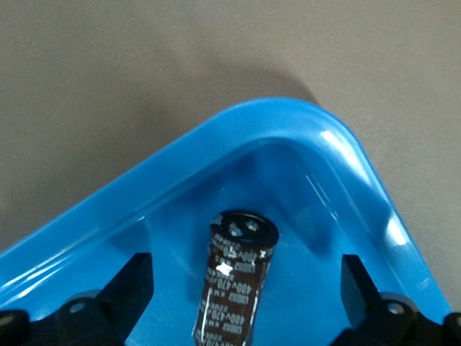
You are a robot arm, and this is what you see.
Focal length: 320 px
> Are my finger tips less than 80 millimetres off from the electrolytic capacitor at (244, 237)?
Yes.
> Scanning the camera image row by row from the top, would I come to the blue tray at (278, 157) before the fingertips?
Yes.
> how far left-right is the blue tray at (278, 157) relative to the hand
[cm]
For the blue tray at (278, 157): 1.5 centimetres right.
